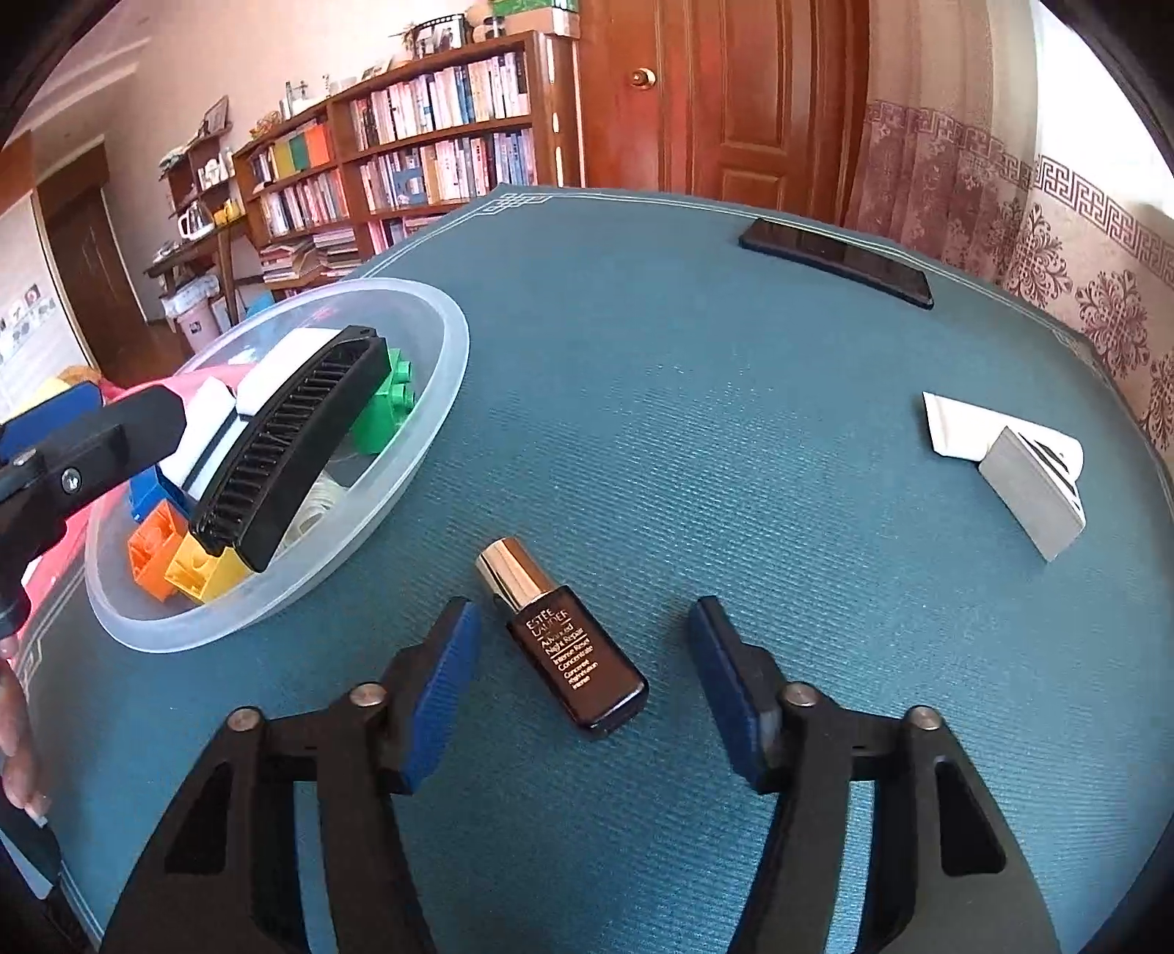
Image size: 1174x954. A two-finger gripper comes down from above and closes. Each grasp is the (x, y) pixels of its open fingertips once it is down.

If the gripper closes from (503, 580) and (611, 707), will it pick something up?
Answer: No

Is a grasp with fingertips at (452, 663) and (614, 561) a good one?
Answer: Yes

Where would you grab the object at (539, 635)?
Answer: [[492, 682], [617, 598]]

